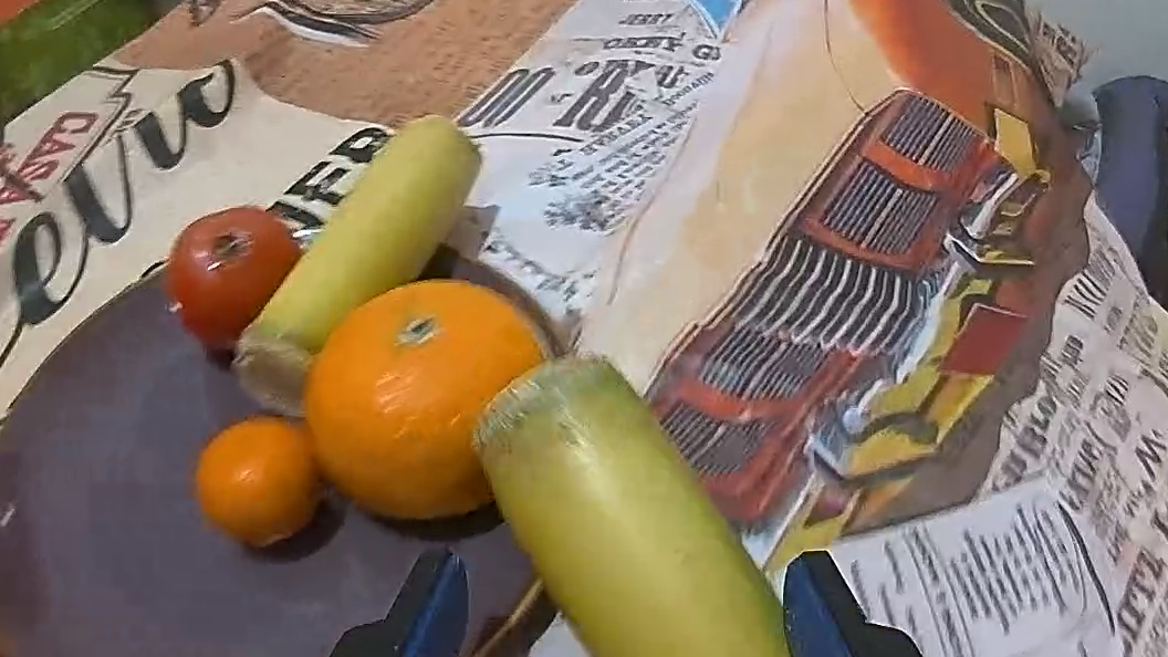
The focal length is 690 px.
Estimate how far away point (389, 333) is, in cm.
15.6
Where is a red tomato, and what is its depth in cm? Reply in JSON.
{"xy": [228, 259], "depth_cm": 18.3}
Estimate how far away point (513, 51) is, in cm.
34.2
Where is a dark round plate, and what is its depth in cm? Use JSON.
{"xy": [129, 608], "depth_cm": 14.5}
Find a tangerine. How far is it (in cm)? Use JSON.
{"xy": [400, 384], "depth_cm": 15.0}
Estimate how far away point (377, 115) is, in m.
0.312
